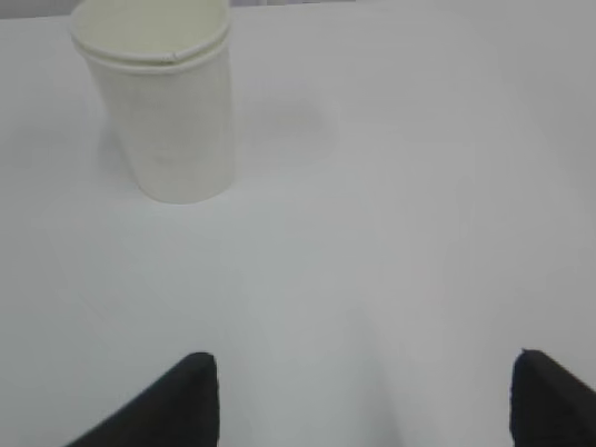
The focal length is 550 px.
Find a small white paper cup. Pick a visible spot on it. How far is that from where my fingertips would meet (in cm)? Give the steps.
Where the fingertips would meet: at (366, 392), depth ≈ 12.0 cm
Small white paper cup: at (160, 100), depth ≈ 23.8 cm
Forward = object depth − fingertip depth = 23.8 − 12.0 = 11.8 cm
Right of the fingertips ≈ -8.7 cm
Down from the fingertips ≈ -9.6 cm
Straight-line distance = √(forward² + right² + down²) = √(11.8² + (-8.7)² + (-9.6)²) = 17.5 cm
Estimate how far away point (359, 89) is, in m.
0.374
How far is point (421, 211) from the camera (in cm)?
29.0
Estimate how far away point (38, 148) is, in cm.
31.5
